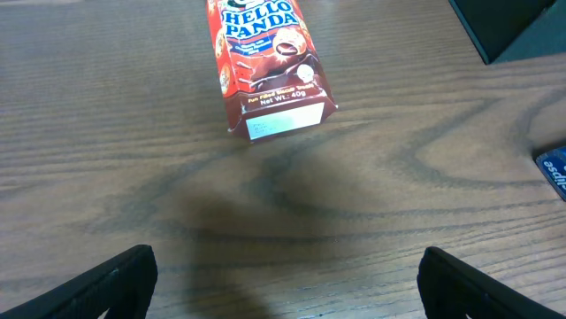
Scanning this image left to right, as in English, would you reach the blue Eclipse gum pack after or before the centre?
a. before
b. after
b
After mirroring the image left-to-right, on which side of the gripper, left or right, would the blue Eclipse gum pack sit?
a. left
b. right
a
